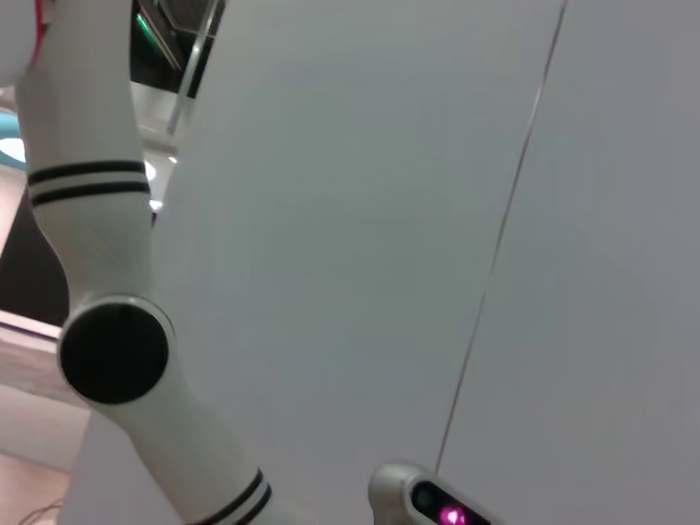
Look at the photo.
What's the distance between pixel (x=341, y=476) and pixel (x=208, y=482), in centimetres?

34.1

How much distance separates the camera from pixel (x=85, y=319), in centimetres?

36.9

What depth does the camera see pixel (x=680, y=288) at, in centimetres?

71.8

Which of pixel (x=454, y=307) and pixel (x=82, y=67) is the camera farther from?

pixel (x=454, y=307)

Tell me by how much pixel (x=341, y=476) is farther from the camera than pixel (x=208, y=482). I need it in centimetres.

31.8

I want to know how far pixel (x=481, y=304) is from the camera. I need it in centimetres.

73.8

